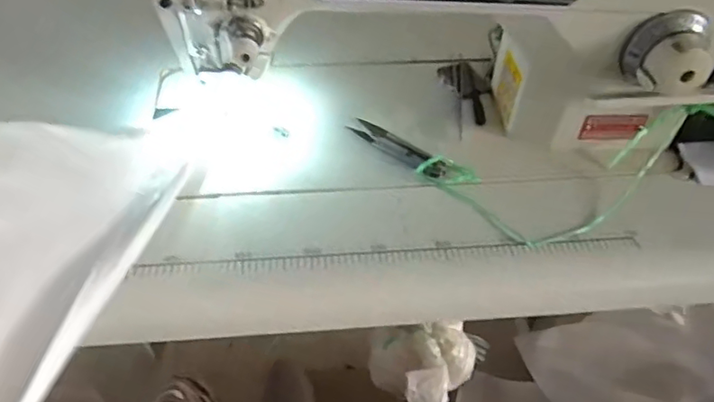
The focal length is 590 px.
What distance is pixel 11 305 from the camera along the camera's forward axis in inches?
10.16

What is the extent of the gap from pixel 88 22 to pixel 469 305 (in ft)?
1.78

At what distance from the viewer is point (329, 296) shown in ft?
1.38

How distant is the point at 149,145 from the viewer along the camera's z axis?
0.43 m

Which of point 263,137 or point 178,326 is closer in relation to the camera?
point 178,326

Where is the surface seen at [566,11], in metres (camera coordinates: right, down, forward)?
(0.149, -0.135, 0.417)

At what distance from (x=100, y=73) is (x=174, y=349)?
1.815 ft

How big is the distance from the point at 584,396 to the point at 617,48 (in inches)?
23.31

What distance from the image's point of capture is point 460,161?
49.1 cm

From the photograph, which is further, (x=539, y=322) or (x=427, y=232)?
(x=539, y=322)

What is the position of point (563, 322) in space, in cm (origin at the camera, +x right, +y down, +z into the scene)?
(34.5, 20.2, 97.6)

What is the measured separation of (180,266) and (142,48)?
14.32 inches

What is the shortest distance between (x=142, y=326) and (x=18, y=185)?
13.0 cm

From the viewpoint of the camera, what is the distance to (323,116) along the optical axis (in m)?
0.53

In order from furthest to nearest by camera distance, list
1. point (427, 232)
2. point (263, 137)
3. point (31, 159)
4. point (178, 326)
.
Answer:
point (263, 137) > point (427, 232) > point (178, 326) > point (31, 159)

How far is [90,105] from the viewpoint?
2.208ft

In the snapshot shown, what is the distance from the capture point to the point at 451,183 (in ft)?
1.55

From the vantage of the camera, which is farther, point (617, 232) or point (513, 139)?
point (513, 139)

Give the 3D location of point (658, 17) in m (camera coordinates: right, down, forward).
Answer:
(0.217, -0.132, 0.422)

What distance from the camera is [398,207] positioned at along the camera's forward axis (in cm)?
45.4

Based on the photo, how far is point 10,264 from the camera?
276 mm

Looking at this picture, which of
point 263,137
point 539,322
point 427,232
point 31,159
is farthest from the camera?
point 539,322

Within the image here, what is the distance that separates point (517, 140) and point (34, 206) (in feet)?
1.24
